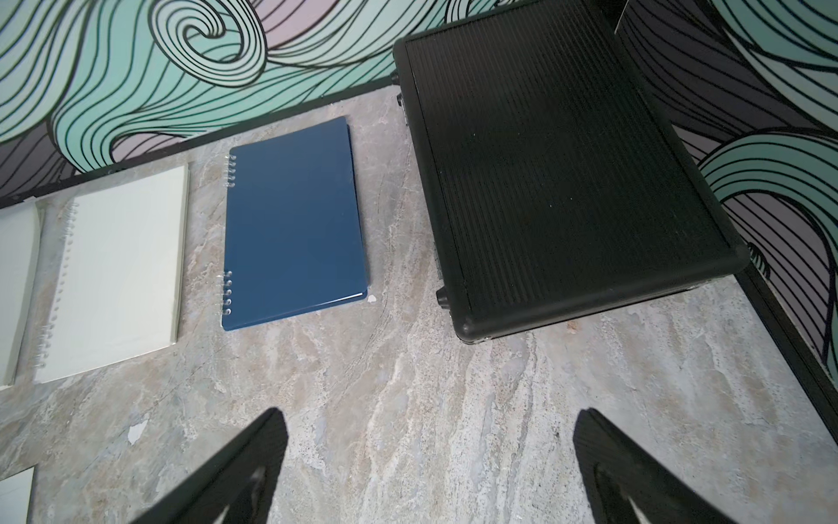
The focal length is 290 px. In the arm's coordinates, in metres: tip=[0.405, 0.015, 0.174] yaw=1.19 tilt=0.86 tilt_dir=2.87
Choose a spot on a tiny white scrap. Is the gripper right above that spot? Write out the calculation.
Tiny white scrap: pixel (372, 298)
Spot straight below the gripper: (451, 404)
Gap right in the picture ≈ -0.075 m
Gap up in the picture ≈ 0.088 m
Picture right, in the arm's axes = (cos(yaw), sin(yaw)) = (cos(1.19), sin(1.19)) = (0.372, 0.928)
Picture up, in the arm's axes = (-sin(yaw), cos(yaw)) = (-0.928, 0.372)
Move = gap right × picture right + gap up × picture up = -0.075 × (0.372, 0.928) + 0.088 × (-0.928, 0.372) = (-0.110, -0.037) m
Goal = tip + move = (0.405, 0.015) + (-0.110, -0.037) = (0.295, -0.022) m
Distance to move = √((-0.110)² + (-0.037)²) = 0.116 m
Lined up (within 0.02 m)? 0.116 ≥ 0.02, so no
